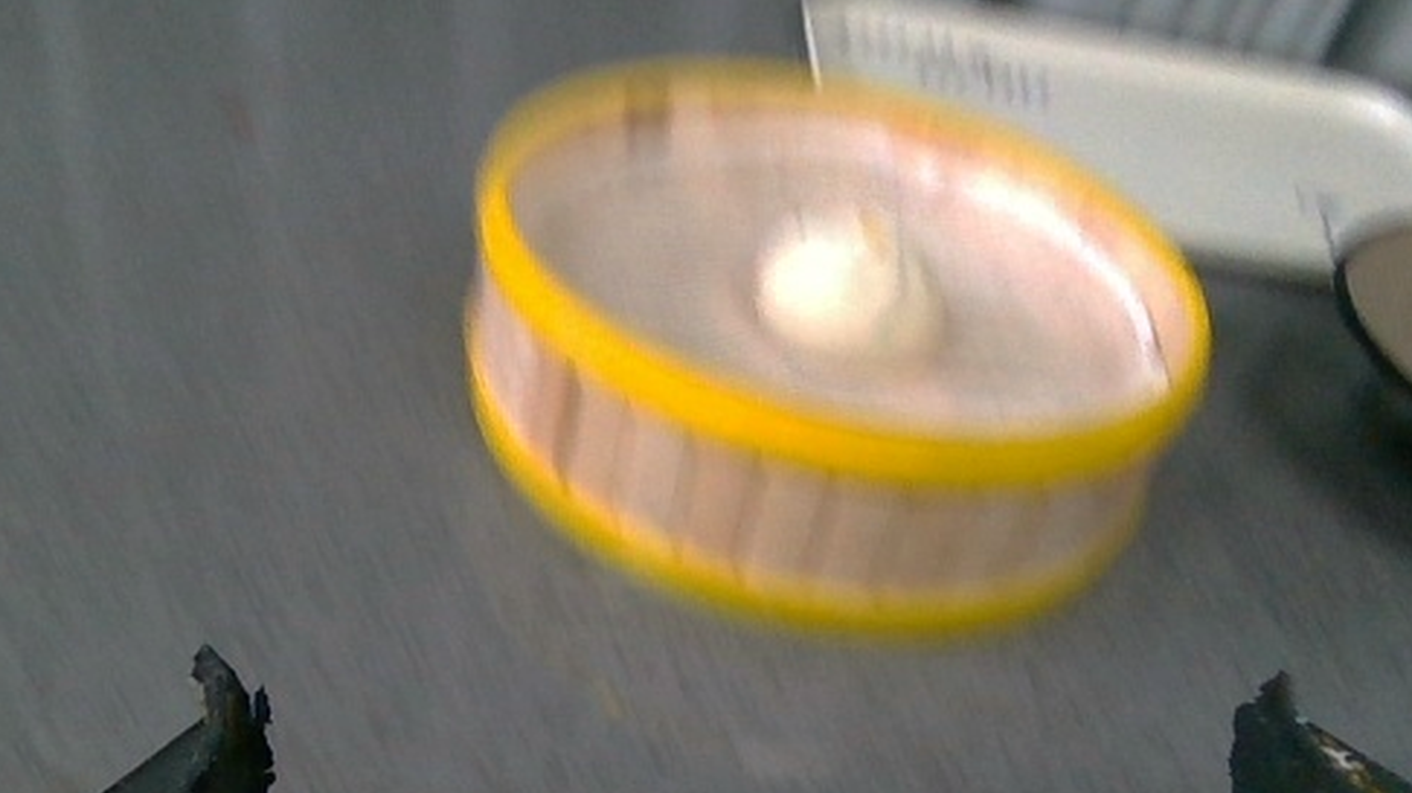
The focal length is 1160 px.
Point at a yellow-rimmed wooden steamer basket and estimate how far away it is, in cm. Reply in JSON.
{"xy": [826, 352], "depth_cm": 34.5}
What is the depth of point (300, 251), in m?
0.401
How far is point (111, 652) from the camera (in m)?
0.262
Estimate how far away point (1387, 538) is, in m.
0.370
